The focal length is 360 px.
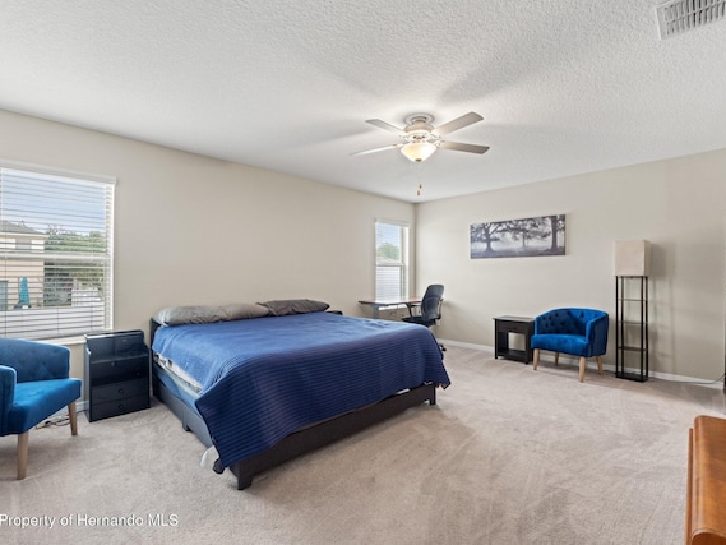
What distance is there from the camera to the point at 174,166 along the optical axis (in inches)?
151

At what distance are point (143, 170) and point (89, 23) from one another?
6.20 feet

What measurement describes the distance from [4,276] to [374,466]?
3.37m

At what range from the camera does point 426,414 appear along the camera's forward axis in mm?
3153

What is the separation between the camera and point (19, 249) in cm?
298

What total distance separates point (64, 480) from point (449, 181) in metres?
5.07

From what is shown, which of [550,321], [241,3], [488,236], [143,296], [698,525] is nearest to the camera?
[698,525]

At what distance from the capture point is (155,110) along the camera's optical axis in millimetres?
2925

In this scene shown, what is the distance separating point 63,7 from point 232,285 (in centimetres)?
295

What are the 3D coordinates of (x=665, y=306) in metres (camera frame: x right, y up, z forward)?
(3.56, -0.41, 4.29)

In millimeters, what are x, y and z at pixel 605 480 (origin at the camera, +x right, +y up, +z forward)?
(1463, -1258, 2191)

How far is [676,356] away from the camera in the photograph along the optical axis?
4.23 metres

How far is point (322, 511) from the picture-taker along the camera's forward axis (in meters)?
1.87

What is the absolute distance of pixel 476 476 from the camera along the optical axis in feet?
7.23

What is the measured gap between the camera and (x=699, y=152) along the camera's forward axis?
403 cm

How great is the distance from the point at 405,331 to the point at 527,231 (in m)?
3.19

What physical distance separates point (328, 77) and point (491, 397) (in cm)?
322

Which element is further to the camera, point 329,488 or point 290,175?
point 290,175

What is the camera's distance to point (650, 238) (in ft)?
14.3

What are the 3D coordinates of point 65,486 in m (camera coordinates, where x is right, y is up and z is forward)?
(-1.74, -1.25, 2.04)

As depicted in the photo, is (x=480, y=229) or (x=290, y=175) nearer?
(x=290, y=175)

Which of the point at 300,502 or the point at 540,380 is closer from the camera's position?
the point at 300,502

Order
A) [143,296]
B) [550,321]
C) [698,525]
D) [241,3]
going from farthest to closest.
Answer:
[550,321] > [143,296] > [241,3] > [698,525]
